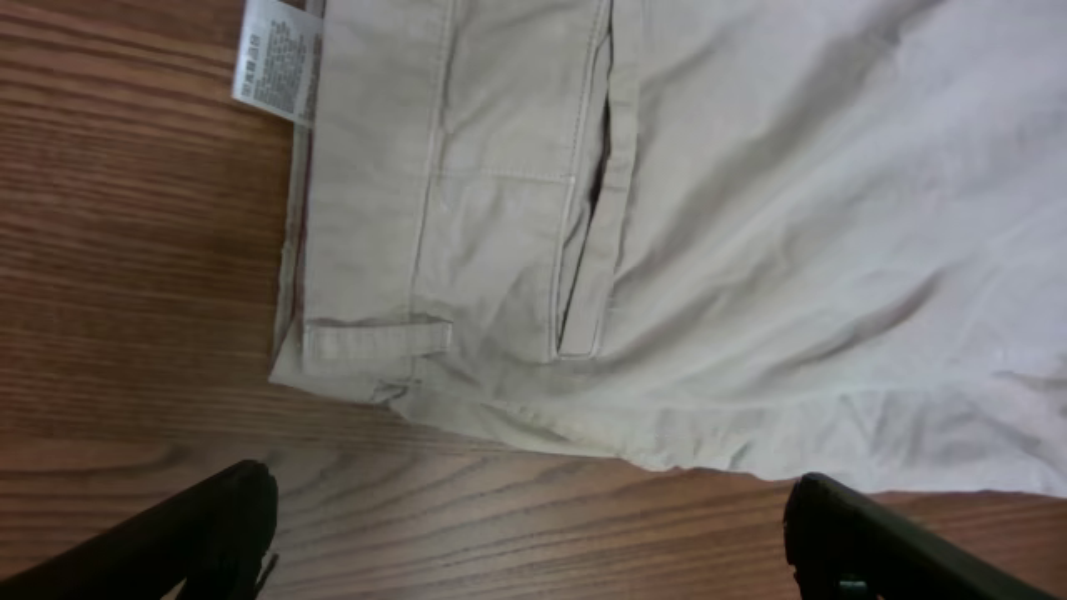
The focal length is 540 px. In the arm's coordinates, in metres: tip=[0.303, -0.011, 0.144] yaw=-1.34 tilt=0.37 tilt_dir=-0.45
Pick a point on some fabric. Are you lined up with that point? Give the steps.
Fabric: pixel (687, 224)
Spot straight below the gripper: (459, 335)
Gap right in the picture ≈ 0.092 m
Gap up in the picture ≈ 0.043 m
Picture right, in the arm's axes = (cos(yaw), sin(yaw)) = (cos(-1.34), sin(-1.34)) = (0.229, -0.973)
Picture up, in the arm's axes = (-sin(yaw), cos(yaw)) = (0.973, 0.229)
Move = gap right × picture right + gap up × picture up = 0.092 × (0.229, -0.973) + 0.043 × (0.973, 0.229) = (0.063, -0.080) m
Goal = tip + move = (0.303, -0.011) + (0.063, -0.080) = (0.366, -0.091) m
Length of the move = √(0.063² + (-0.080)²) = 0.102 m
Lined up (within 0.02 m)? 0.102 ≥ 0.02, so no
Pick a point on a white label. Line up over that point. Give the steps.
White label: pixel (275, 77)
Spot straight below the gripper: (459, 335)
Gap right in the picture ≈ -0.061 m
Gap up in the picture ≈ 0.093 m
Picture right, in the arm's axes = (cos(yaw), sin(yaw)) = (cos(-1.34), sin(-1.34)) = (0.229, -0.973)
Picture up, in the arm's axes = (-sin(yaw), cos(yaw)) = (0.973, 0.229)
Move = gap right × picture right + gap up × picture up = -0.061 × (0.229, -0.973) + 0.093 × (0.973, 0.229) = (0.077, 0.081) m
Goal = tip + move = (0.303, -0.011) + (0.077, 0.081) = (0.380, 0.070) m
Length of the move = √(0.077² + 0.081²) = 0.112 m
Lined up already (within 0.02 m)? 0.112 ≥ 0.02, so no
